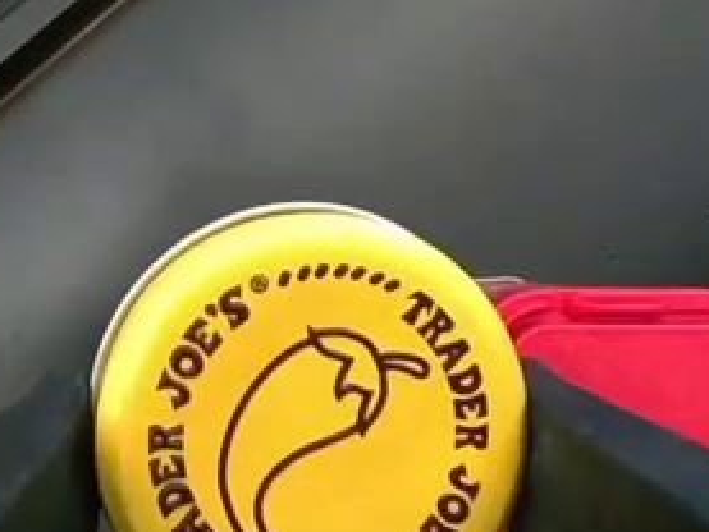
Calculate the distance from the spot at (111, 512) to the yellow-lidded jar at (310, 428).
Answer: 0.023 m
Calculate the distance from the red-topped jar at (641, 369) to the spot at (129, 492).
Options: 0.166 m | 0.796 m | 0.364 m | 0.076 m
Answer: 0.076 m
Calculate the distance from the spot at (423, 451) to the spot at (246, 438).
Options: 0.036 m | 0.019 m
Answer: 0.019 m
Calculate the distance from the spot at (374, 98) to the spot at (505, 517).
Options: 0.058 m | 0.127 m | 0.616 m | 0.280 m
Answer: 0.127 m
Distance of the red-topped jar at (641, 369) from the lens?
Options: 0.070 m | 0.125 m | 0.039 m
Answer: 0.125 m
